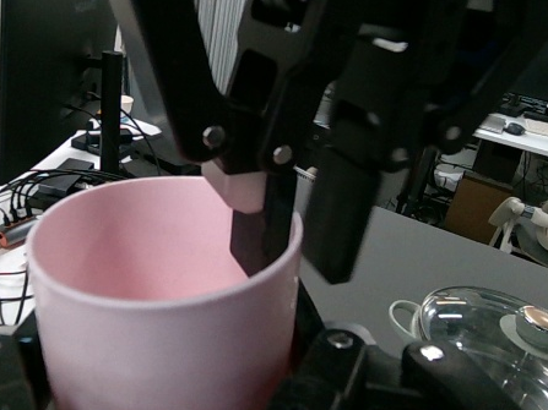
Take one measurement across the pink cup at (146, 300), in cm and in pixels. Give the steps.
Real span ≈ 5.9 cm
Opposite edges: (36, 300), (294, 300)
Span in the image = 294 - 36 = 258 px
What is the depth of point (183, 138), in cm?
10.9
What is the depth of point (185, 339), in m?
0.092
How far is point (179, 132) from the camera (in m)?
0.108
